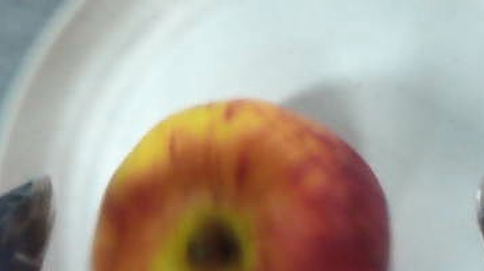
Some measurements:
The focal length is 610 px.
How far am I from the apple at (243,233), measured at the fingertips?

1.2 centimeters

The plate at (411,7) on the left side of the tool? Yes or no?

no

How far is the plate at (411,7) displaced vertically from the end effector's aim, in the end effector frame?

up: 2.2 centimeters

How far forward until the jaws are level with the plate at (411,7)?

7.4 centimeters

